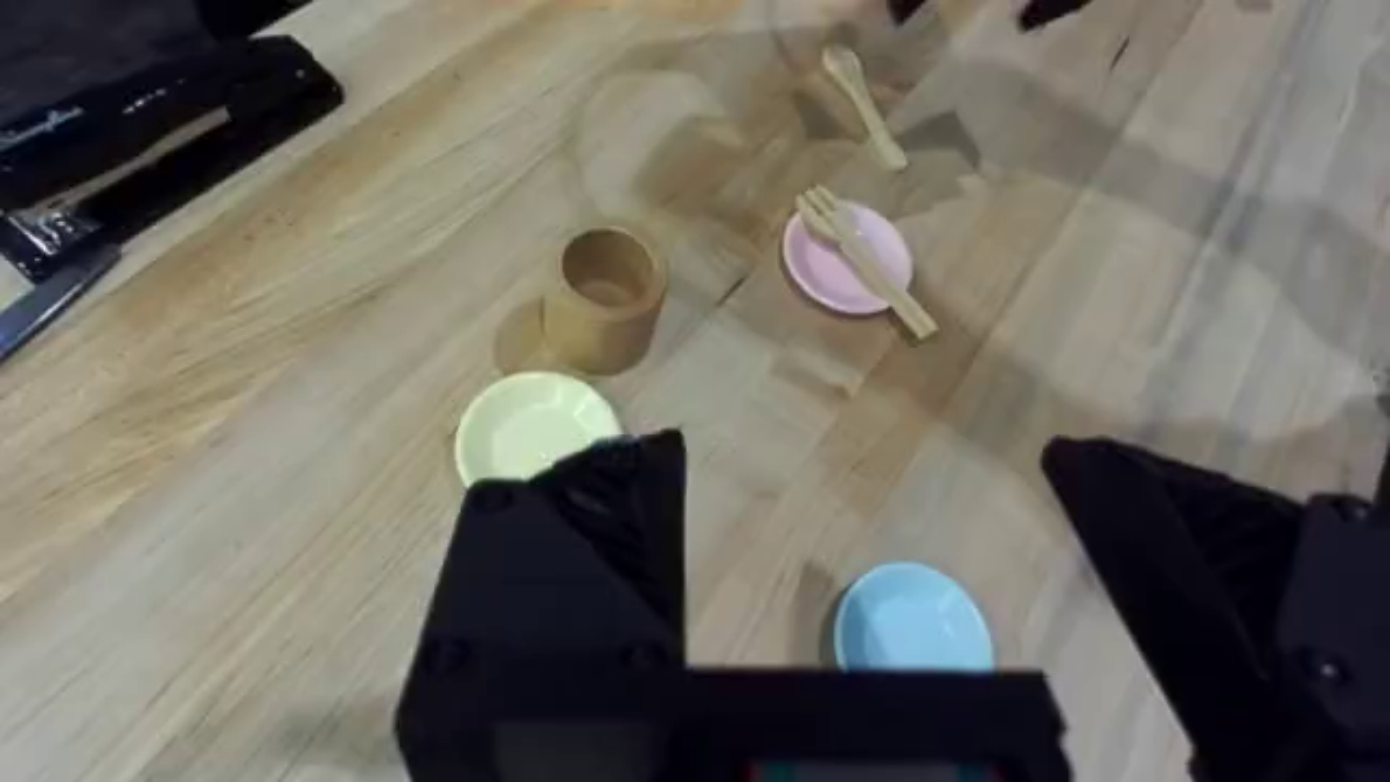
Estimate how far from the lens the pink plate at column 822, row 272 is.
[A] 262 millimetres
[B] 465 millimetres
B
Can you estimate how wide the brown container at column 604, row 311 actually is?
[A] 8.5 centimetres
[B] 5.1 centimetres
B
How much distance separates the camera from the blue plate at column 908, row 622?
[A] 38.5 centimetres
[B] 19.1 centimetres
A
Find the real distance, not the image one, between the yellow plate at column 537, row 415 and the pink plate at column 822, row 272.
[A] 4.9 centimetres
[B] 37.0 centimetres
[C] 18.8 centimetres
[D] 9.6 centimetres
C
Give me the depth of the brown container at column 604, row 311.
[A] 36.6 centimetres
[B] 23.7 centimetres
A
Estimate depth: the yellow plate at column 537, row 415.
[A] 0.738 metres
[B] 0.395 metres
B
